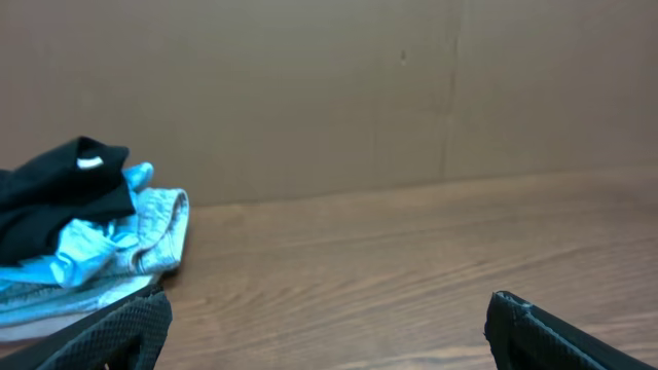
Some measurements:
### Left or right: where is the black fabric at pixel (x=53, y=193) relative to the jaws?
Left, judging by the image.

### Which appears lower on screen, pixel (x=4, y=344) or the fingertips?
In the image, pixel (x=4, y=344) appears lower than the fingertips.

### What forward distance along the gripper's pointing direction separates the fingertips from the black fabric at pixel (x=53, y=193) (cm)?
25.6 cm or so.

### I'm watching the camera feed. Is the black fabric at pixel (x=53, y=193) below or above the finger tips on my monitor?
The black fabric at pixel (x=53, y=193) appears above the finger tips in the photo.

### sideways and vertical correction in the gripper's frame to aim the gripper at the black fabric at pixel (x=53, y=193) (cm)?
Go 30.9 cm left and 9.8 cm down.

